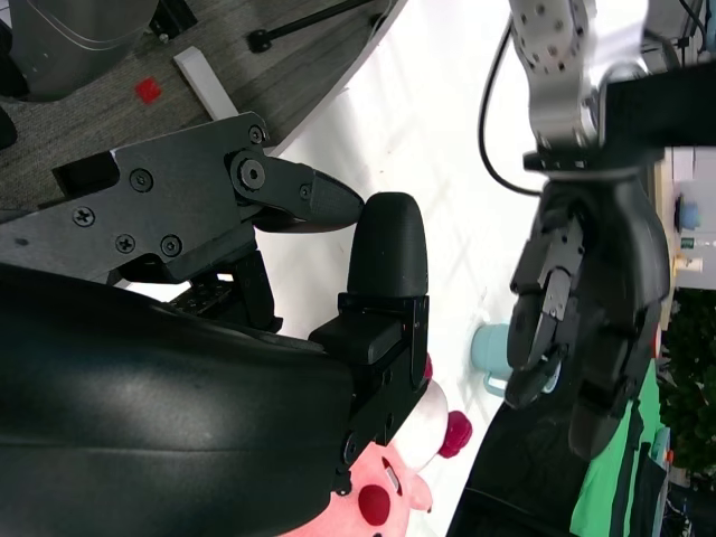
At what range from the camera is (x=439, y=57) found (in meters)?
0.496

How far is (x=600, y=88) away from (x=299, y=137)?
20.5 cm

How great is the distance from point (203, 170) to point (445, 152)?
470mm

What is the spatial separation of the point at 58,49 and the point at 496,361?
0.580 meters

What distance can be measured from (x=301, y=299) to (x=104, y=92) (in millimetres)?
705

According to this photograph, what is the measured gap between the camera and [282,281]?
13.24 inches

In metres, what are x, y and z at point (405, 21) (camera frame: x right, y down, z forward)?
(0.044, -0.249, 0.436)

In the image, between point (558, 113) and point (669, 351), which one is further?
point (669, 351)

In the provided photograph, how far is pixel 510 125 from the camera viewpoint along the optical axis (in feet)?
2.217

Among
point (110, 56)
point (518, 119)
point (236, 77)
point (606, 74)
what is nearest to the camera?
point (606, 74)

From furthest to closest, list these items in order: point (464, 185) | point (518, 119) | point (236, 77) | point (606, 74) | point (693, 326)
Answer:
point (693, 326)
point (236, 77)
point (518, 119)
point (464, 185)
point (606, 74)

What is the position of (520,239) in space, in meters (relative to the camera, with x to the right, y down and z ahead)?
(0.267, -0.053, 0.738)

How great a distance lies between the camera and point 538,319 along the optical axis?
26.0 centimetres

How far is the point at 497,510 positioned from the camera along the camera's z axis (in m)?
0.921

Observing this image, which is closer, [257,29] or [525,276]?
[525,276]

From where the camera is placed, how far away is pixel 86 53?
1.233 feet

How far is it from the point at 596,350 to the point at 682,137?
0.446 ft

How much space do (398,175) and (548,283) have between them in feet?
0.744

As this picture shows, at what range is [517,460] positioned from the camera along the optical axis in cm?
98.8

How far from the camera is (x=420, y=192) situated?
0.484 m

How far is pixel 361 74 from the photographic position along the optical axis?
0.391 m

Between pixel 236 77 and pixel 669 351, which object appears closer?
pixel 236 77

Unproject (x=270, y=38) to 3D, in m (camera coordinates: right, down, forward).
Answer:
(-0.211, -0.540, 1.015)
